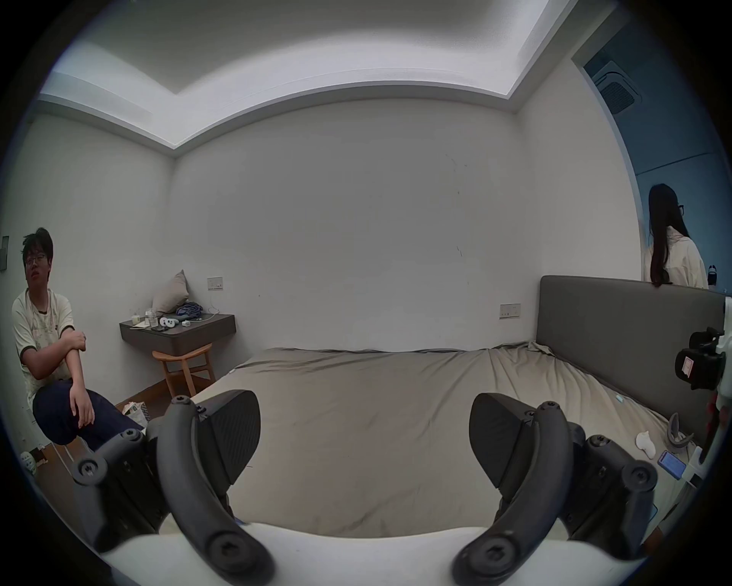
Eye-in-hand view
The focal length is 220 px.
depth reading for the spot at (282, 316): 1.4 m
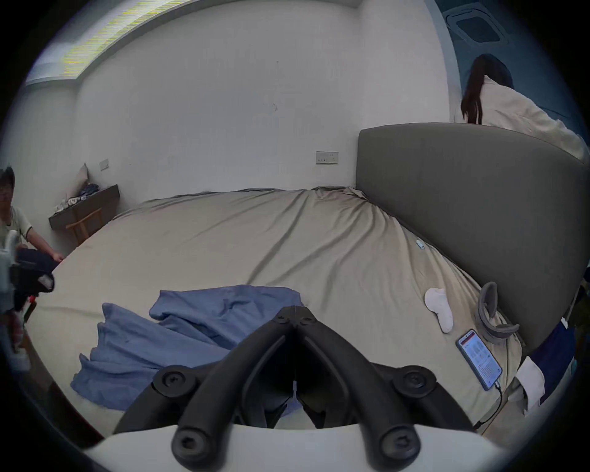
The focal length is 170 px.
depth reading for the spot at (423, 212): 0.6 m
